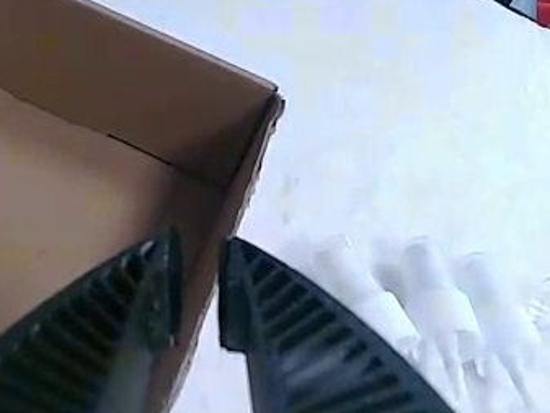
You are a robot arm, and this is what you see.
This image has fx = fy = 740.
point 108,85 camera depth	0.240 meters
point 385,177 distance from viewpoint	0.310 meters
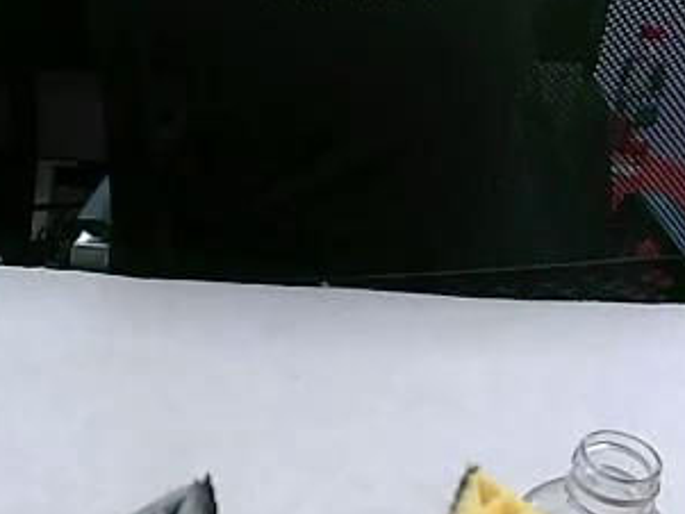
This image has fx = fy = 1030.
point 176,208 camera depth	0.662 meters
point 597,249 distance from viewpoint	0.665 meters
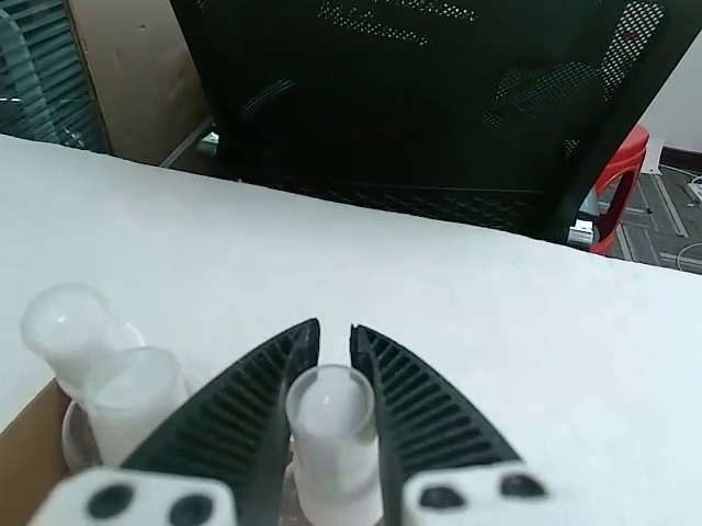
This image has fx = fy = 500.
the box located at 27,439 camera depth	0.200 meters
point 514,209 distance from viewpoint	0.528 meters
